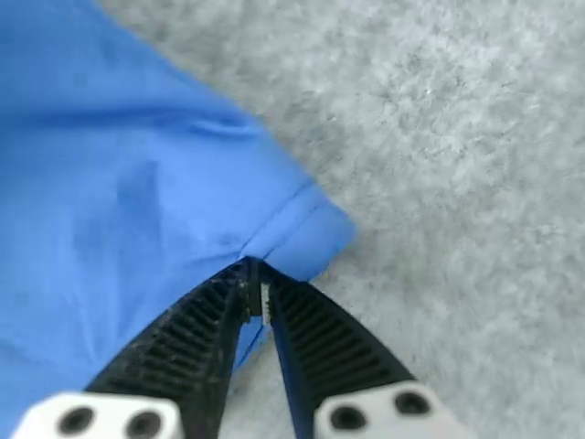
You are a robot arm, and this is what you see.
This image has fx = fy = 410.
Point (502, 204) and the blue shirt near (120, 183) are 122 mm apart.
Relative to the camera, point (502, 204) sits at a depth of 136 mm.
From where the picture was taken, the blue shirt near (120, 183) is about 128 mm away.
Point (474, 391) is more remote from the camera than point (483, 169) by 37 mm.
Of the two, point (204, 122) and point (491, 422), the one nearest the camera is point (204, 122).
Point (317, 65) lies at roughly 119 mm from the camera.
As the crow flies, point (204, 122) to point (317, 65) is 36 mm.
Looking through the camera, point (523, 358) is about 161 mm away.
